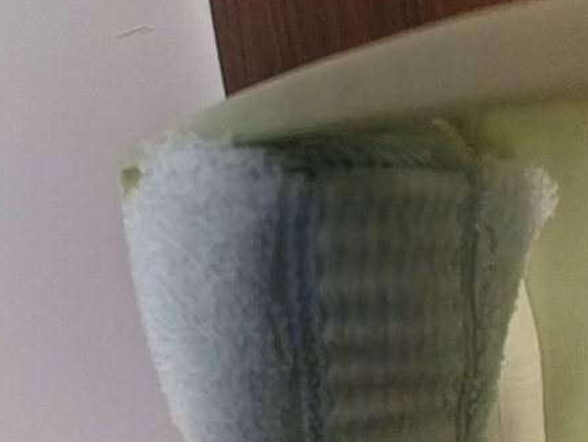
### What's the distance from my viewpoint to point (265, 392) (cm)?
5.7 centimetres

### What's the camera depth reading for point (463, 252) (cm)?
6.0 centimetres

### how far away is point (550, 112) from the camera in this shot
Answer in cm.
9.5 centimetres

